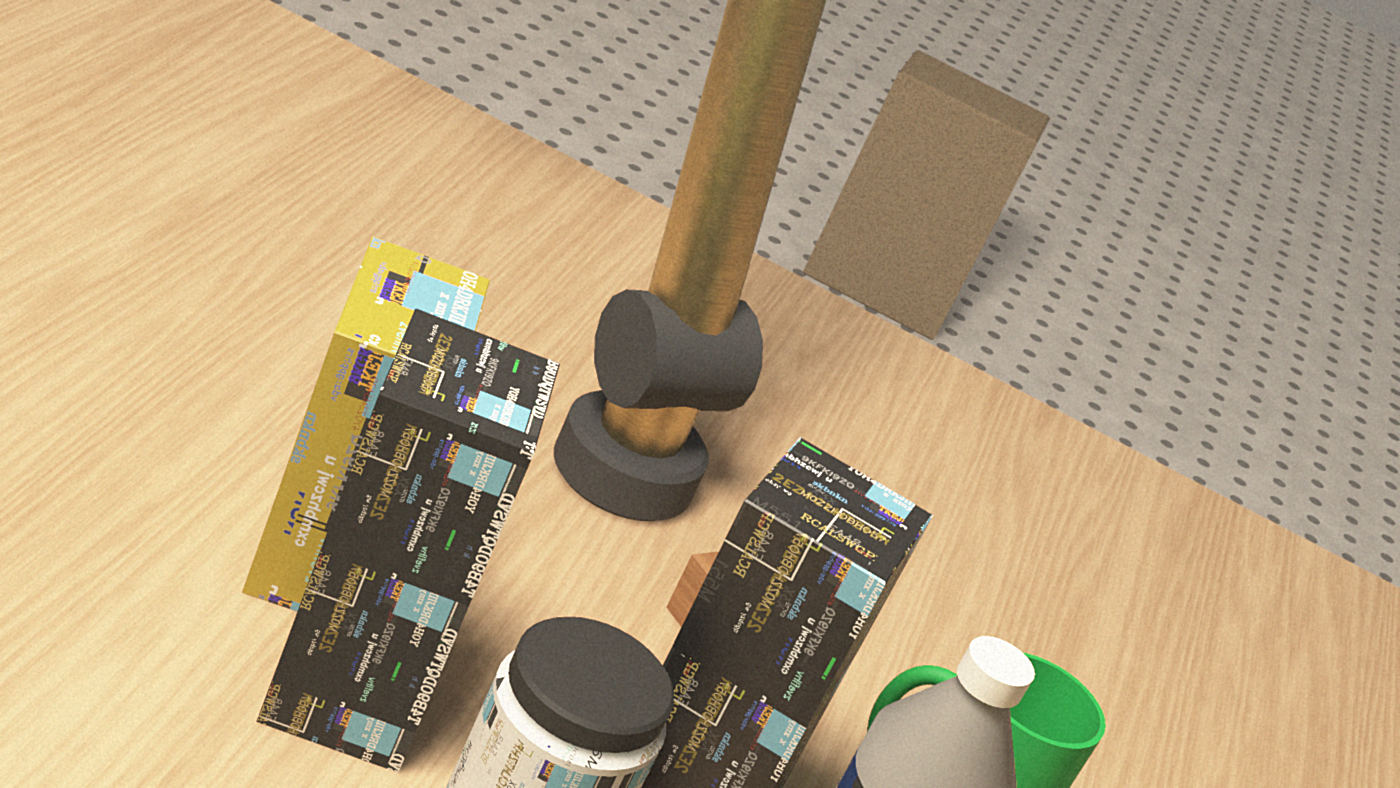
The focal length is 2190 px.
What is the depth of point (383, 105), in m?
1.548
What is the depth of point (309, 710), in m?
0.996
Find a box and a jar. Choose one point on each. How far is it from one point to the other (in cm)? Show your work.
Box: pixel (409, 539), depth ≈ 94.3 cm
Jar: pixel (569, 712), depth ≈ 92.1 cm
Offset in the image plane ≈ 10.0 cm
Depth offset = 94.3 - 92.1 = 2.2 cm
Total distance = √(offset in the image plane² + depth offset²) = √(10.0² + 2.2²) = 10.2 cm
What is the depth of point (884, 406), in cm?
146.9
